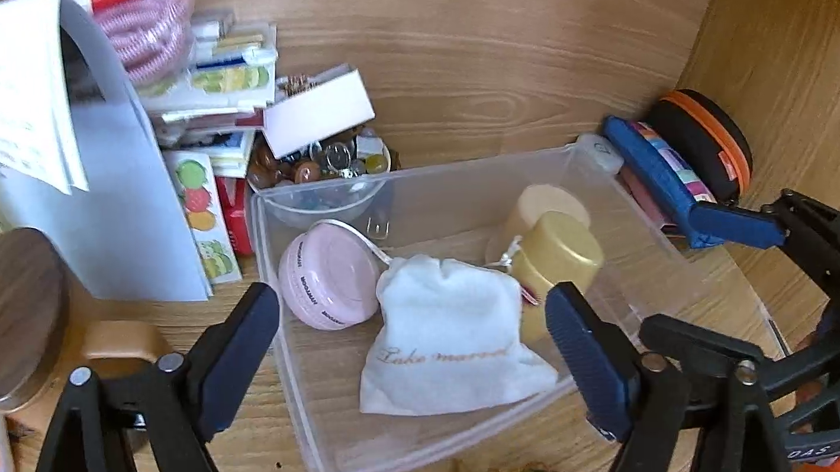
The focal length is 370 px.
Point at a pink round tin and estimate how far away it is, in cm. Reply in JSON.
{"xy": [327, 272], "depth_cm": 18.5}
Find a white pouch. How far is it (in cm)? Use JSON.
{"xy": [449, 349], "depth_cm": 16.7}
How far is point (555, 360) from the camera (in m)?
0.219
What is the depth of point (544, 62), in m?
0.328
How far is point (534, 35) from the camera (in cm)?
30.4
